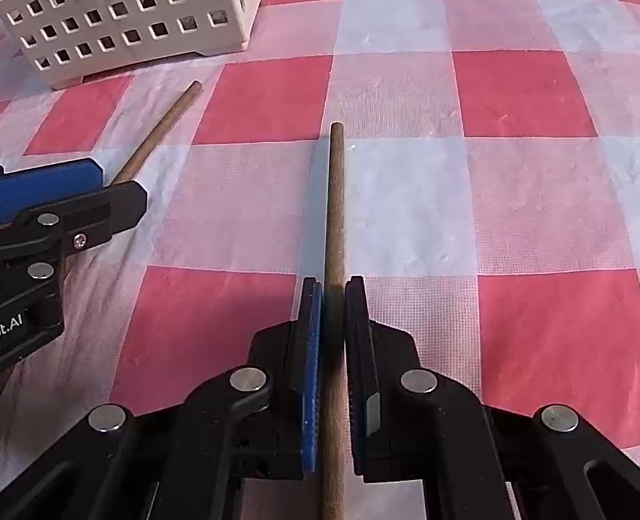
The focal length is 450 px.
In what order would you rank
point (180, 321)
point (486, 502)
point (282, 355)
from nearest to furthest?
point (486, 502), point (282, 355), point (180, 321)

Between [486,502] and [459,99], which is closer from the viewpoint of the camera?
[486,502]

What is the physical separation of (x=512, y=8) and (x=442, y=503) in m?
0.239

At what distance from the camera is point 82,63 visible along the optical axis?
21.7 cm

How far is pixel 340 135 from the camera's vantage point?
0.168 m

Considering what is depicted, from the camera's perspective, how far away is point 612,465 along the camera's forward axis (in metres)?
0.057

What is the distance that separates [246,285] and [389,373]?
71mm

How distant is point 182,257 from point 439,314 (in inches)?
3.54

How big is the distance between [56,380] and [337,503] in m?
0.104

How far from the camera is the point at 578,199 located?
139 millimetres

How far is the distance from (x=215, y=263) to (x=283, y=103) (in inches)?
3.14

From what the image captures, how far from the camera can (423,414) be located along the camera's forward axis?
7.7 centimetres

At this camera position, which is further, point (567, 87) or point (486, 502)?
point (567, 87)

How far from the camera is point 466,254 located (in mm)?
138

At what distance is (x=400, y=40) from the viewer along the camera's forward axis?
0.649 feet

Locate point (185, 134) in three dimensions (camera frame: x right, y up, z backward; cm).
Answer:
(-6.0, 5.5, -18.9)

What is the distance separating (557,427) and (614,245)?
90 mm

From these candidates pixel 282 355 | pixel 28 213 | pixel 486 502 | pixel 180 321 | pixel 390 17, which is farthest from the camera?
pixel 390 17

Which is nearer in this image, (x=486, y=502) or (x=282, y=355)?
(x=486, y=502)

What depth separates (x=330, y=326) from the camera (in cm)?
12.5

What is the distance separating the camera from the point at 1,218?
13.9cm

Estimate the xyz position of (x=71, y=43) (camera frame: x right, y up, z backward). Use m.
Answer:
(-0.143, 0.115, -0.204)

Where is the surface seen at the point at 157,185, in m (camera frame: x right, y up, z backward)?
(-0.068, 0.029, -0.176)
